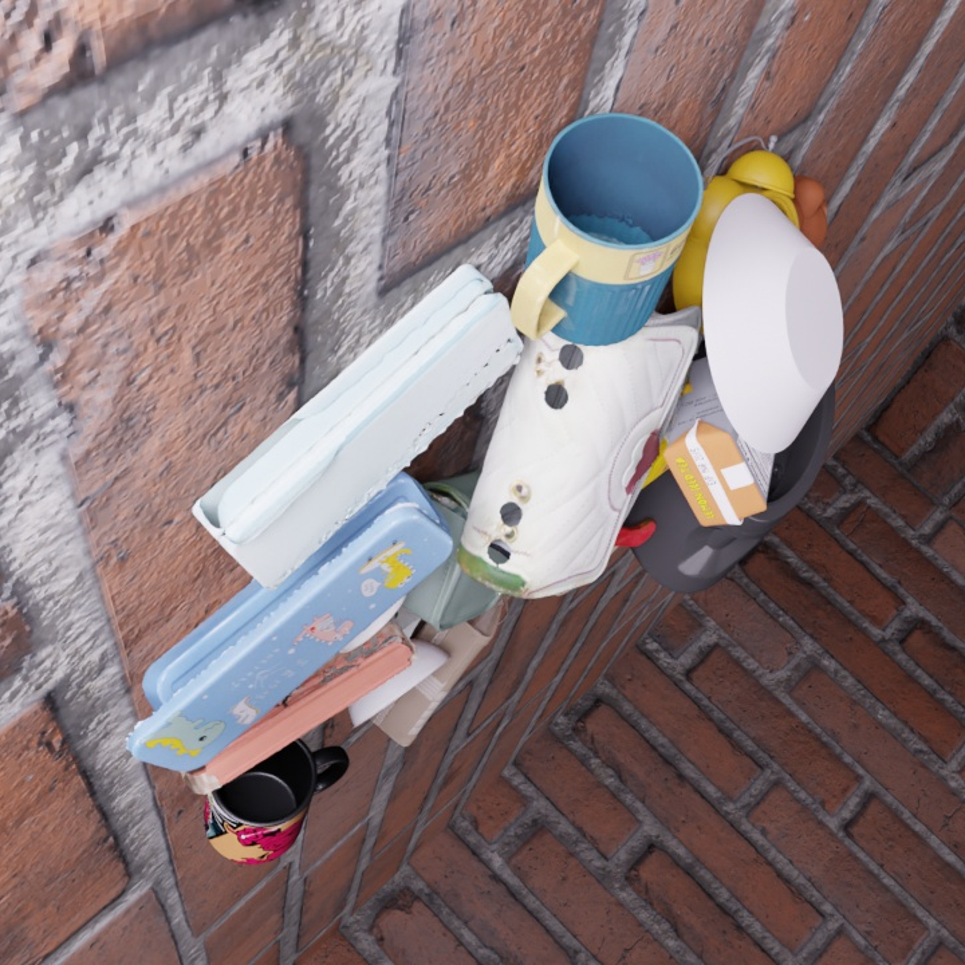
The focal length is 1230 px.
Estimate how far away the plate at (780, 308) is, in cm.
81.9
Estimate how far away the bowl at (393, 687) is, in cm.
111.5
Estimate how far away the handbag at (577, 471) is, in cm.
80.4
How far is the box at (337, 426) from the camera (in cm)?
65.7
